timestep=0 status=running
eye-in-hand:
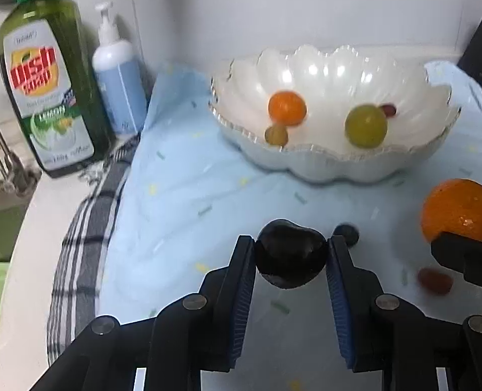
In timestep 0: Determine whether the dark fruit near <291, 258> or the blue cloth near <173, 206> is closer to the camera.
the dark fruit
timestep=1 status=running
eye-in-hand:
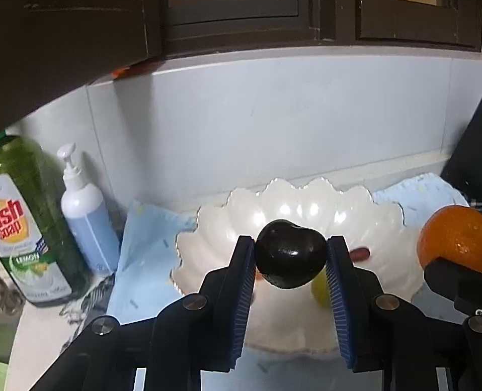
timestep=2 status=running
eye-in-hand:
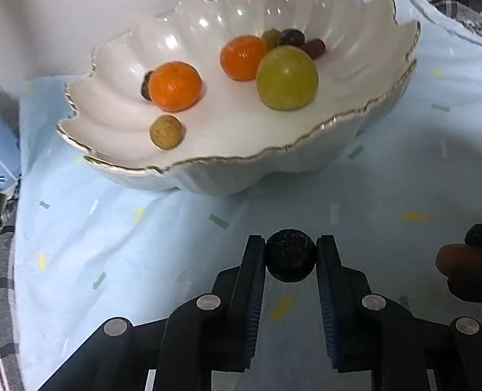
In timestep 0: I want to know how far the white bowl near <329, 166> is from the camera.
approx. 9.6 inches
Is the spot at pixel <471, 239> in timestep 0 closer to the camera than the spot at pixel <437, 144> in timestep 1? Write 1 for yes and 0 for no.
1
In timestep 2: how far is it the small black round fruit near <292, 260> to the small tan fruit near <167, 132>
approx. 6.0 inches
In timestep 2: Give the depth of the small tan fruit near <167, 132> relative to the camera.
approx. 9.0 inches
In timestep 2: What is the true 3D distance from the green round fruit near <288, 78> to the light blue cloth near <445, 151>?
approx. 5.0 inches
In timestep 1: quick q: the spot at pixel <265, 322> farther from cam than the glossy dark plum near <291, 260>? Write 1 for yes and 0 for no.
1
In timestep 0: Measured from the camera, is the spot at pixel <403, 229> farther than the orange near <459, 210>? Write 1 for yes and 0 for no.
1
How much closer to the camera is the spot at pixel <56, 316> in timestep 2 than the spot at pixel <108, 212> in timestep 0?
4.8 inches
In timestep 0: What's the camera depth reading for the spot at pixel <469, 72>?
approx. 17.5 inches
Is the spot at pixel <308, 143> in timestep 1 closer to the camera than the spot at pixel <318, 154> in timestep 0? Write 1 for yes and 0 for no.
0
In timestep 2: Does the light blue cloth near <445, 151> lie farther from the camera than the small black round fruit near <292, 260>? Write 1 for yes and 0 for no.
1
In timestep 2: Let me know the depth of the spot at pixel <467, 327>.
approx. 2.3 inches
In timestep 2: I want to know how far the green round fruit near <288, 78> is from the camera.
approx. 8.2 inches
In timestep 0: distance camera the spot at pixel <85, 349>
approx. 2.6 inches
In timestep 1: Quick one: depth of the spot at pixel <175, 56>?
approx. 16.1 inches
